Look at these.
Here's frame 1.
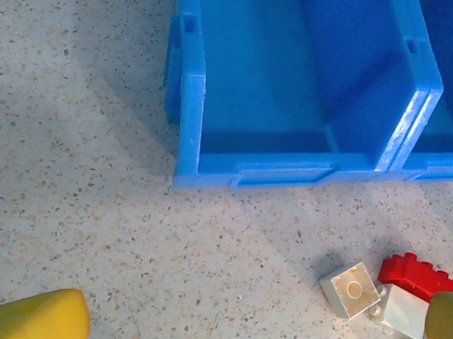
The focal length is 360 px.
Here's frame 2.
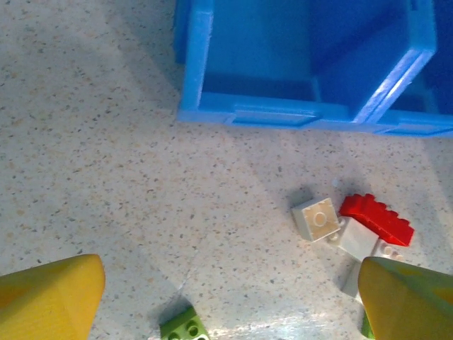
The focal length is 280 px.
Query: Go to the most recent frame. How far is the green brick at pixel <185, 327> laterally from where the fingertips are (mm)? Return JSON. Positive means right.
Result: {"right_mm": -35}
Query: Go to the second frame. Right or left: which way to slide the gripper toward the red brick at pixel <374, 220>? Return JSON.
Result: {"value": "right"}
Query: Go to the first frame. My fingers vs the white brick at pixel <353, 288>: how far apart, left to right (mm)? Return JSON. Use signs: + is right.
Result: {"right_mm": 73}
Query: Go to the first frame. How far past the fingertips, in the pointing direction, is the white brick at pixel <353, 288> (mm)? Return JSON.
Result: {"value_mm": 137}
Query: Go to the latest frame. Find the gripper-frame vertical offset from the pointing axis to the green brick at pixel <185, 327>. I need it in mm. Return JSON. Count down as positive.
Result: {"down_mm": 137}
